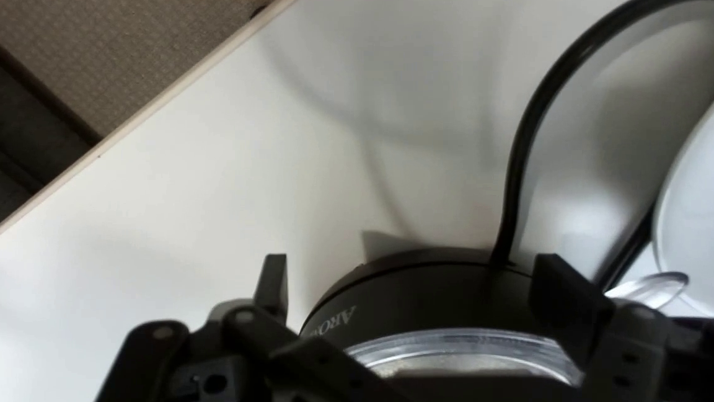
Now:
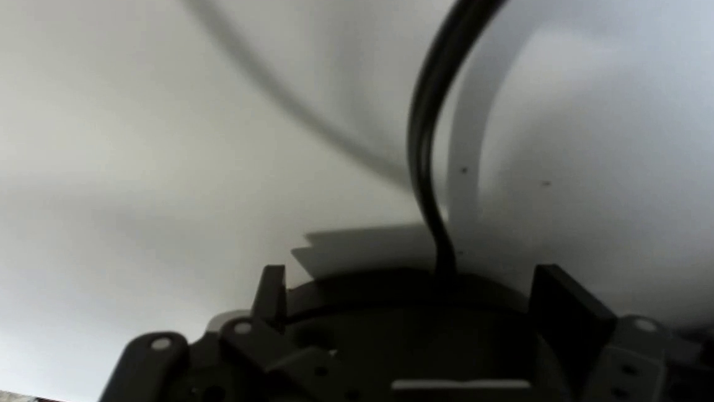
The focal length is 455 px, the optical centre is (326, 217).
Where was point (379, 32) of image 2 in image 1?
[352, 202]
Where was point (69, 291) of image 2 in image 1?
[91, 320]
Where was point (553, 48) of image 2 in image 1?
[431, 225]
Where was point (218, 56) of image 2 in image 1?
[271, 195]
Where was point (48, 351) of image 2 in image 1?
[32, 375]
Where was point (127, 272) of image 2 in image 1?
[145, 312]
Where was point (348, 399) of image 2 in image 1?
on the gripper
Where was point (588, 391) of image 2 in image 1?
on the gripper
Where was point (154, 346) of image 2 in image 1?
on the gripper
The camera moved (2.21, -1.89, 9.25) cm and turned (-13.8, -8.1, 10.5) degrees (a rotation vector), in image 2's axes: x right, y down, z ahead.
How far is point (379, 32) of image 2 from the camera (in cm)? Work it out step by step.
Match in image 1: (352, 202)
Lens distortion: small
Corrected for the turn = (352, 202) rotated by (13.8, 8.1, -10.5) degrees = (406, 77)
Shift in y = 77 - 32 = 45 px
Pixels from centre = 77 - 217 = -140 px
Depth = (focal length * move down - pixels from centre * move ahead) / shift = (455 * (-1.89) - (-140) * 9.25) / 45 = (-859.95 - (-1295)) / 45 = 435.05 / 45 = 9.7 cm
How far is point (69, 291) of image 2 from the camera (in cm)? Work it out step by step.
Match in image 1: (91, 320)
Lens distortion: small
Corrected for the turn = (91, 320) rotated by (13.8, 8.1, -10.5) degrees = (184, 238)
Shift in x = 184 - 69 = 115 px
Pixels from centre = 184 - 326 = -142 px
Depth = (focal length * move right - pixels from centre * move ahead) / shift = (455 * 2.21 - (-142) * 9.25) / 115 = (1005.55 - (-1313.5)) / 115 = 2319.05 / 115 = 20.2 cm
